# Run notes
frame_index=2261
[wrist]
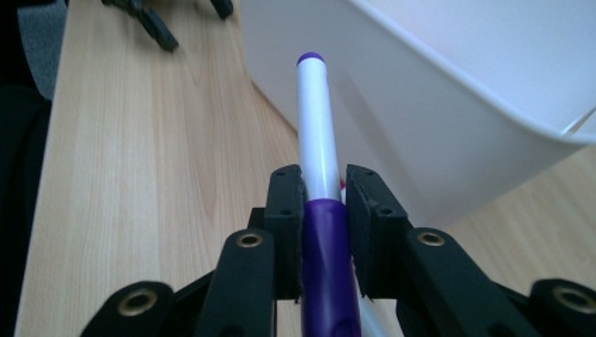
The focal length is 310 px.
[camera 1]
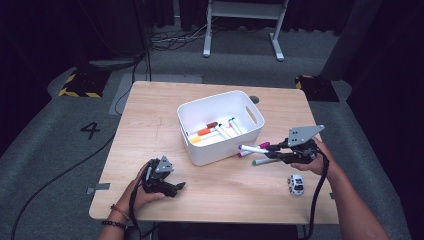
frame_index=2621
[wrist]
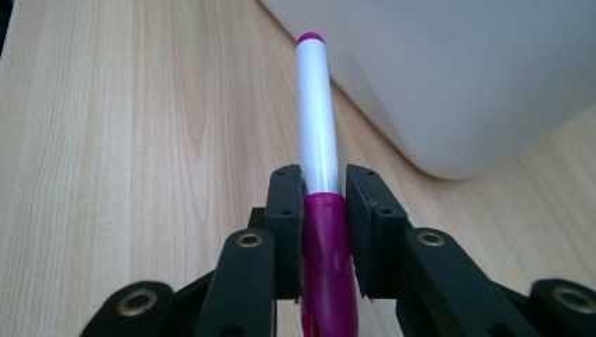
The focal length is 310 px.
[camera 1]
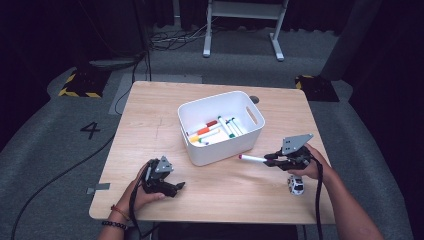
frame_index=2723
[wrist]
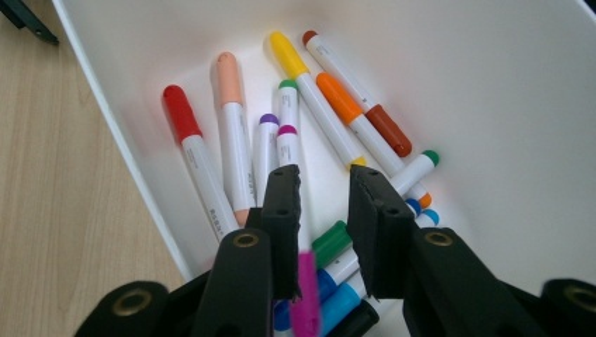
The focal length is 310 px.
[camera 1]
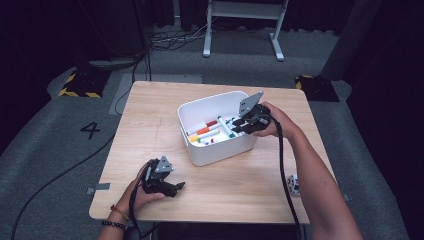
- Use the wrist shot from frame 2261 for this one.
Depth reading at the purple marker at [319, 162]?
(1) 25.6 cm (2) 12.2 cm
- (2) 12.2 cm
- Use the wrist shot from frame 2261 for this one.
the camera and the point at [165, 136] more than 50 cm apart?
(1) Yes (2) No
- (2) No
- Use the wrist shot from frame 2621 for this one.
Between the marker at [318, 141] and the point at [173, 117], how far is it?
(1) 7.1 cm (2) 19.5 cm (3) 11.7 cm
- (3) 11.7 cm
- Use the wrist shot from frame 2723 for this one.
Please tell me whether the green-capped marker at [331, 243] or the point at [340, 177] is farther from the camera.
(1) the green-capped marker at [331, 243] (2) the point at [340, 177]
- (2) the point at [340, 177]
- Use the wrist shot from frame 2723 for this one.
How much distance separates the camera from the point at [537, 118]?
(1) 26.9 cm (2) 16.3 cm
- (2) 16.3 cm
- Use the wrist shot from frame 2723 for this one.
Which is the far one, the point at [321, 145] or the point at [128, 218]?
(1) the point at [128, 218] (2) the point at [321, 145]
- (2) the point at [321, 145]
